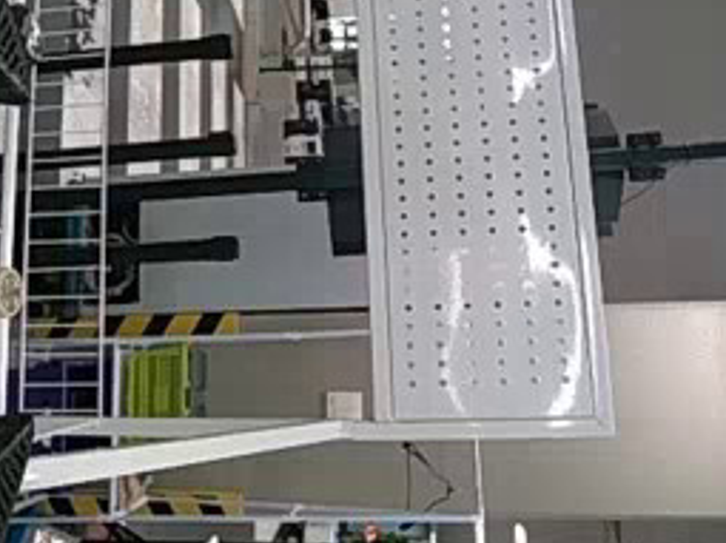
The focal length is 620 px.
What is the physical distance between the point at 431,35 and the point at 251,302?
1.734 meters

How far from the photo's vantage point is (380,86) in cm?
56.4

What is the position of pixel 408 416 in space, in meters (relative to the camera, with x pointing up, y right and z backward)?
(-0.121, 0.035, -0.527)

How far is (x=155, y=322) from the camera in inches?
85.22

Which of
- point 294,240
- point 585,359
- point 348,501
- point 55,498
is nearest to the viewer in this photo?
point 585,359

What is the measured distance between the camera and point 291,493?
2.086 metres

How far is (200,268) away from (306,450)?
0.751 metres

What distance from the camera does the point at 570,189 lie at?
0.553 meters

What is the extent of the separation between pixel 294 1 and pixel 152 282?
20.397ft

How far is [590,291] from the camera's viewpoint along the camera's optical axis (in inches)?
21.34

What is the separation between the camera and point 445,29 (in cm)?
57.2

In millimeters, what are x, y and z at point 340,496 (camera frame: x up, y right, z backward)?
(-747, -83, -2078)

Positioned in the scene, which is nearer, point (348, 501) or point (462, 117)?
point (462, 117)

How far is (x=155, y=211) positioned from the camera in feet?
7.527

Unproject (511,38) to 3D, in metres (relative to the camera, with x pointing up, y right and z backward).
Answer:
(0.209, 0.130, -0.571)

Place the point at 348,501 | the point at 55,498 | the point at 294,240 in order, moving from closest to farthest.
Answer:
the point at 55,498
the point at 348,501
the point at 294,240

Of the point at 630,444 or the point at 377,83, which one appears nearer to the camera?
the point at 377,83

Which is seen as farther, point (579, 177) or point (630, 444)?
point (630, 444)

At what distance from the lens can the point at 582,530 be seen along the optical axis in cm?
316.1

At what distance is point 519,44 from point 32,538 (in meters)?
2.040

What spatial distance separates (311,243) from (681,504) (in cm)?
143.6

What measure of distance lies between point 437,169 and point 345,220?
39.15 inches

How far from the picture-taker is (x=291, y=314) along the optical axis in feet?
7.204
